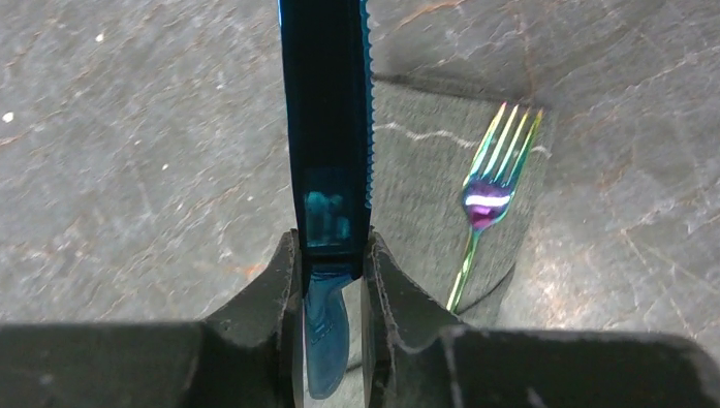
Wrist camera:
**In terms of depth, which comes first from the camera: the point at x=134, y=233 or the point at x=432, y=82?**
the point at x=432, y=82

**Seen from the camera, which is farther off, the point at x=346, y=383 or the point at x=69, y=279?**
the point at x=69, y=279

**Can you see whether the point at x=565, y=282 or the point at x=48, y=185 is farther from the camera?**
the point at x=48, y=185

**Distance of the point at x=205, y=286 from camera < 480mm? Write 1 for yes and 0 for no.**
1

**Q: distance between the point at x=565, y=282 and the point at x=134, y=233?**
264mm

